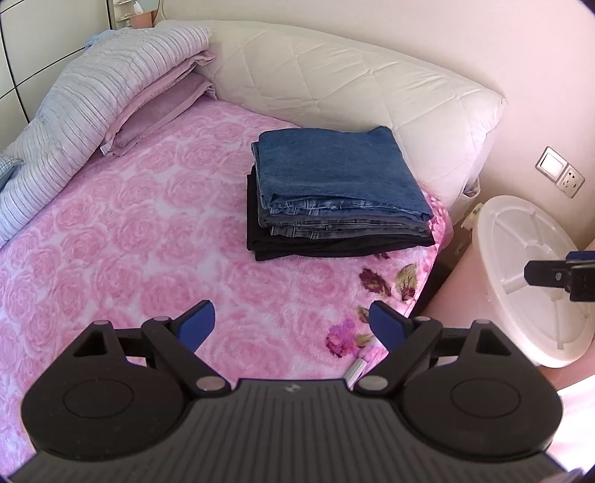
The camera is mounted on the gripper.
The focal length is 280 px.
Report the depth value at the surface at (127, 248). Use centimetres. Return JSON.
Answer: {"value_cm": 50.2}
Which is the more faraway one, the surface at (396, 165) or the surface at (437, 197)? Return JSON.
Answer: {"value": "surface at (437, 197)"}
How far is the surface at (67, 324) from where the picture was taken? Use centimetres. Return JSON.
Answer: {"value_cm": 38.6}
